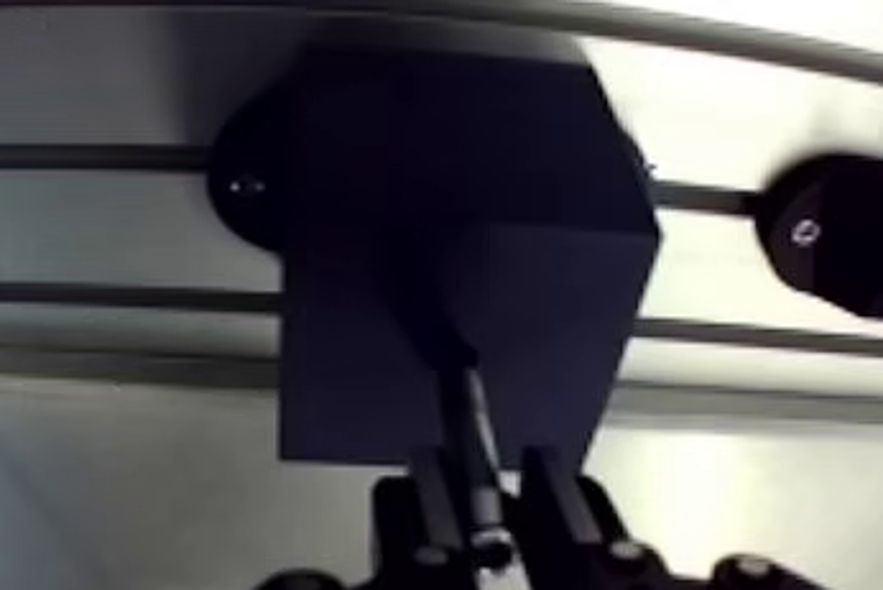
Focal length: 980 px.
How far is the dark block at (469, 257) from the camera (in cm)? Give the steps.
Physical size ≈ 7.3 cm
Endpoints: (283, 255), (651, 260)
Size in pixels = √((651 - 283)² + (260 - 255)²) = 368 px
Distance = focal length · physical size / size in pixels = 980 · 7.3 / 368 = 19.4 cm
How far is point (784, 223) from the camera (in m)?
0.247
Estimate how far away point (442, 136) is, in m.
0.200
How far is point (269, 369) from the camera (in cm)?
31.1
